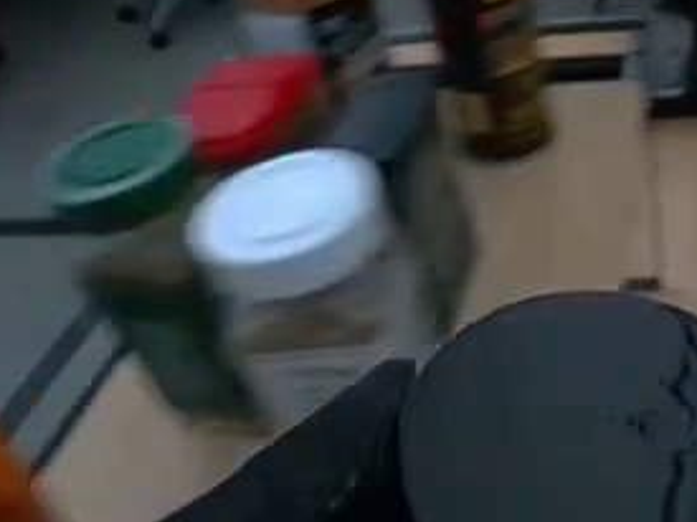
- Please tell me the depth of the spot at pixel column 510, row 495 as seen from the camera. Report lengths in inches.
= 3.2
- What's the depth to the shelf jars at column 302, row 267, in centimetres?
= 19.7
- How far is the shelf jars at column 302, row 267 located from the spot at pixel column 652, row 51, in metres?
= 0.564
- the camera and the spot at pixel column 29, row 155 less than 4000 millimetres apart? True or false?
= true
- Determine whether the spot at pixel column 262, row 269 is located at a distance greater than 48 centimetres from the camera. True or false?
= false
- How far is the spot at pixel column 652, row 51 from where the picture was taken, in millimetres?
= 661
